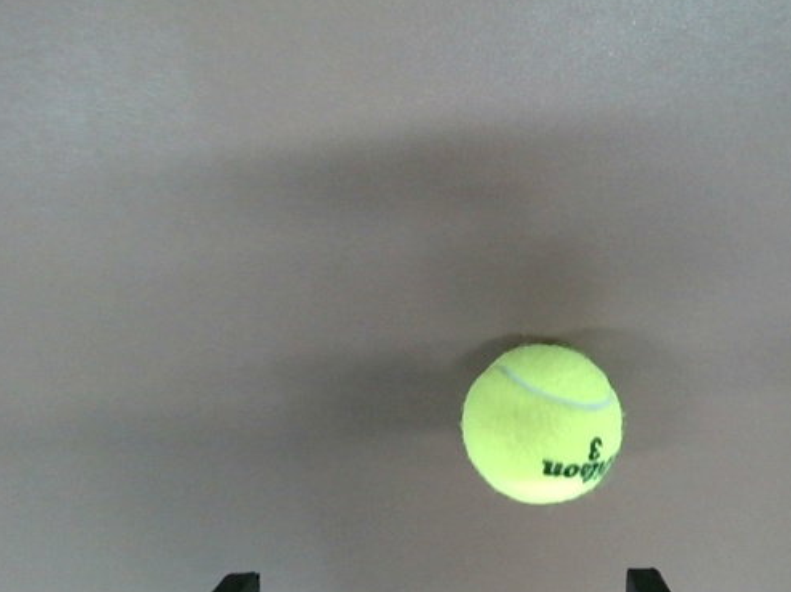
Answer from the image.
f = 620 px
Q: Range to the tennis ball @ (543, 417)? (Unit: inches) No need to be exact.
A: 10 in or so.
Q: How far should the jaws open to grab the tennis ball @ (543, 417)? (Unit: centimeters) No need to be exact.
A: Probably around 6 cm.
